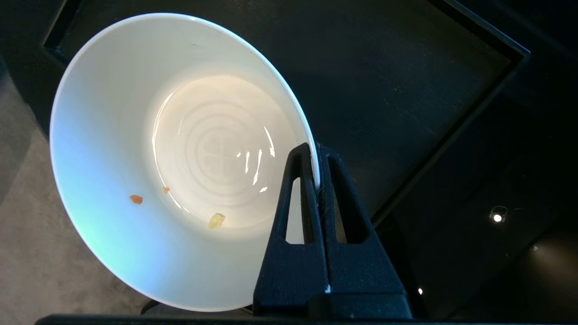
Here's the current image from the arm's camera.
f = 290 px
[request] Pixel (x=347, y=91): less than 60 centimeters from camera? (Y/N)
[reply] Y
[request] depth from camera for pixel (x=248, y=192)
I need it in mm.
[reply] 171 millimeters
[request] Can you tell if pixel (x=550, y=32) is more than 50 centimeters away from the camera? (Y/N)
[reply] N
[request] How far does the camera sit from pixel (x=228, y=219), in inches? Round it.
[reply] 7 inches
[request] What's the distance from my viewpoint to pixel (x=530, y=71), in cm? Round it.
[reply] 23 centimeters
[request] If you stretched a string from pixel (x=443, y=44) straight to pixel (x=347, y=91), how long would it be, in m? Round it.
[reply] 0.08 meters
